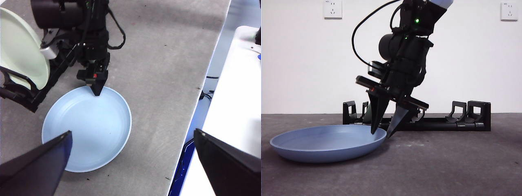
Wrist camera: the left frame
**How far is the blue plate at x=87, y=129 from where the fingertips are? A rough figure will do. Tell me briefly.**
About 314 millimeters straight-line.

**In the wrist view, how should the gripper be shifted to sit in line with the pale green plate at x=20, y=48? A rough figure will do. Use a full sentence.**
The offset is 264 millimeters to the left and 28 millimeters up.

**Give the along-axis distance from the fingertip plane to the pale green plate at x=20, y=48. A rough figure will do. Tell me briefly.**
Looks like 334 millimeters.

